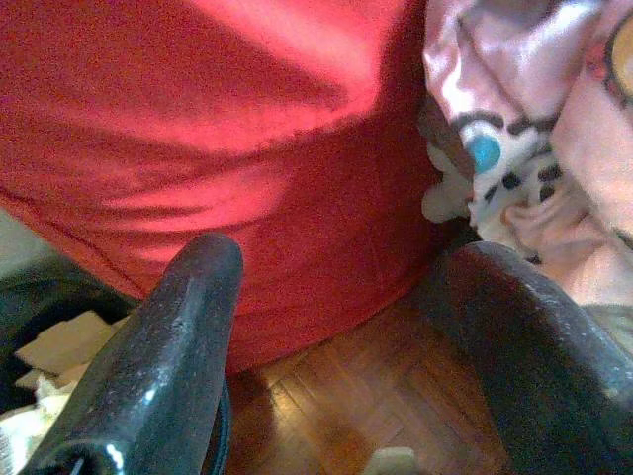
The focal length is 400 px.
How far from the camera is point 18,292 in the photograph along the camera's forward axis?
0.402 meters

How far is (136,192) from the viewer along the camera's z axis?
22.0cm

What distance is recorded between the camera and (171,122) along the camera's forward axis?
181mm

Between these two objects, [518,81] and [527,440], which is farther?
[518,81]

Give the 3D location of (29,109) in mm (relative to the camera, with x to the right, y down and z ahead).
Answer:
(-106, -47, 144)

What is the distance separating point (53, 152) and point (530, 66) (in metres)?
0.273

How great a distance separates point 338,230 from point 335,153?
0.108 metres

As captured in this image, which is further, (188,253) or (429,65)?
(429,65)

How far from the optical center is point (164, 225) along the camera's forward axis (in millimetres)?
260

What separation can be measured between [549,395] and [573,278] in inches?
9.58

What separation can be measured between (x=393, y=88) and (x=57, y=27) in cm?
22.4

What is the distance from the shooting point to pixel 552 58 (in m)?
0.244

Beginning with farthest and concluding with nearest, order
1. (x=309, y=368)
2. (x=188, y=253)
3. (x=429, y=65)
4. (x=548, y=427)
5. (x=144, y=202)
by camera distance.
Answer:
1. (x=309, y=368)
2. (x=429, y=65)
3. (x=144, y=202)
4. (x=188, y=253)
5. (x=548, y=427)

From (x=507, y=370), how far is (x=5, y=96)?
6.83 inches

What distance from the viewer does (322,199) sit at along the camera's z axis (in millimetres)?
348

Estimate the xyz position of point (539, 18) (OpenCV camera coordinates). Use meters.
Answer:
(0.141, -0.140, 0.249)

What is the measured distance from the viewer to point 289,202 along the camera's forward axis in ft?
1.063

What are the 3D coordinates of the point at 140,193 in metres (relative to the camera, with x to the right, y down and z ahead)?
(-0.100, -0.025, 0.222)

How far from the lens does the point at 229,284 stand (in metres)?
0.085

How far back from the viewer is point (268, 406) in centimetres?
60.3

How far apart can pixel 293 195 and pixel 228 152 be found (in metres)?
0.099

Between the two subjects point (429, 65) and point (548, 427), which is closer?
point (548, 427)

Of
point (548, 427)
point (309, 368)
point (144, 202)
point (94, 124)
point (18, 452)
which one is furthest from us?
point (309, 368)
